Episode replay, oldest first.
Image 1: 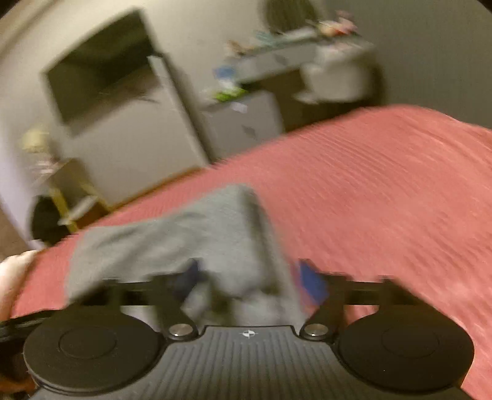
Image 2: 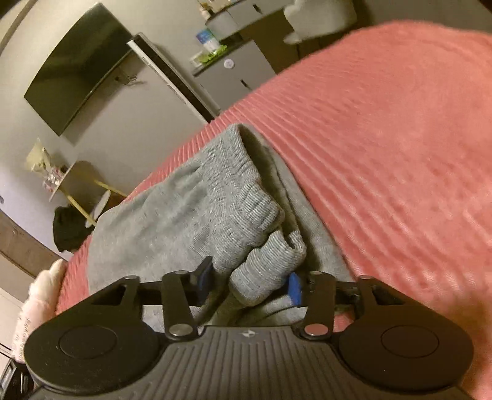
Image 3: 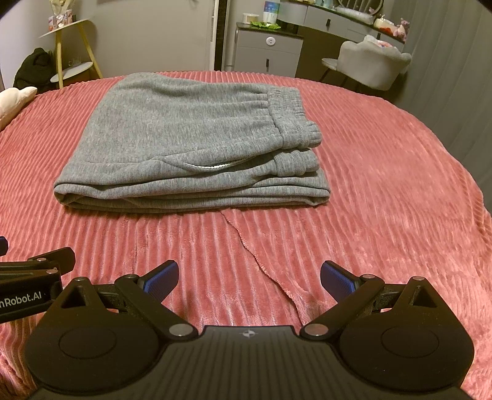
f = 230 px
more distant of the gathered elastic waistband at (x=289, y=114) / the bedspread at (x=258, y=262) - the gathered elastic waistband
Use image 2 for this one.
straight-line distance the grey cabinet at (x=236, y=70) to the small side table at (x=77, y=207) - 1.56 meters
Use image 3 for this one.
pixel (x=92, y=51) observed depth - 1.27 meters
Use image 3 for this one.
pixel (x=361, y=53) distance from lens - 0.97 meters
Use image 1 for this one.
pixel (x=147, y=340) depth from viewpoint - 0.05 meters
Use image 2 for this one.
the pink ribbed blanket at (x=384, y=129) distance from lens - 0.20 meters
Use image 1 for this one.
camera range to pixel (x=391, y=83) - 1.06 meters
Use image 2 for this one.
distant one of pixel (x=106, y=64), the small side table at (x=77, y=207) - the small side table at (x=77, y=207)
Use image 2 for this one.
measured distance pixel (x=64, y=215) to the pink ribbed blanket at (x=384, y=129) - 2.33 meters
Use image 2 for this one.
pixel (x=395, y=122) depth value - 0.19 meters
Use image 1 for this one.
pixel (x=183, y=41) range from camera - 1.28 meters
